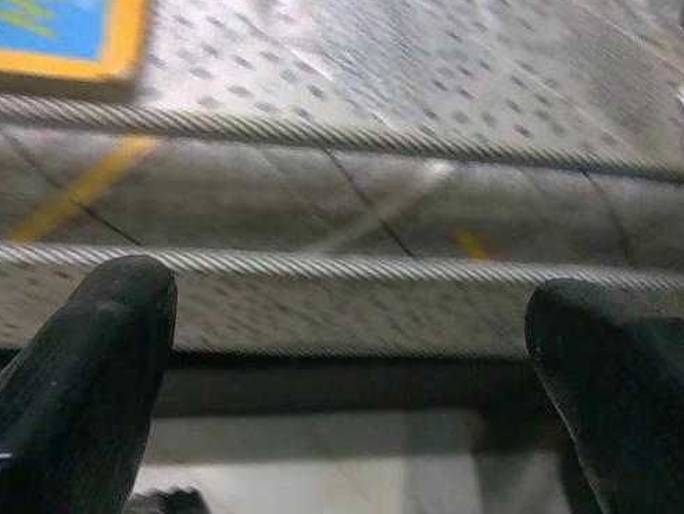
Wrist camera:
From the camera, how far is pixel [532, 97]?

318 millimeters

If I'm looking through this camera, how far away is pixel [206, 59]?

272 millimeters

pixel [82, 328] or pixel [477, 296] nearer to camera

Pixel [82, 328]

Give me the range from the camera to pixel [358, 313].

355 millimeters

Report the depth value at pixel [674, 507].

67 millimeters

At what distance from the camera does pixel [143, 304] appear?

81 millimeters

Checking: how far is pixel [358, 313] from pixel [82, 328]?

291 millimeters

